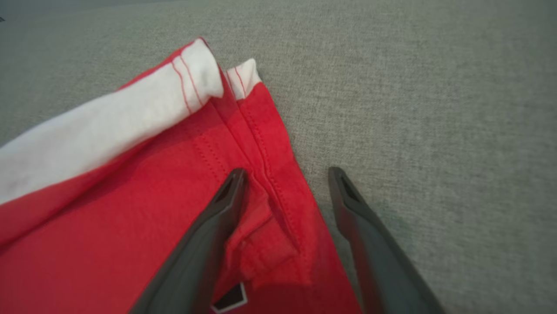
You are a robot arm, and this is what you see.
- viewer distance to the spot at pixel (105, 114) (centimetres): 9.6
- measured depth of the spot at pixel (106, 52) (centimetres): 16.8
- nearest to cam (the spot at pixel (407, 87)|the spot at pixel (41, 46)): spot at pixel (407, 87)
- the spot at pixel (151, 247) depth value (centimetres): 9.5
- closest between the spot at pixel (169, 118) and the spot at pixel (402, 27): spot at pixel (169, 118)
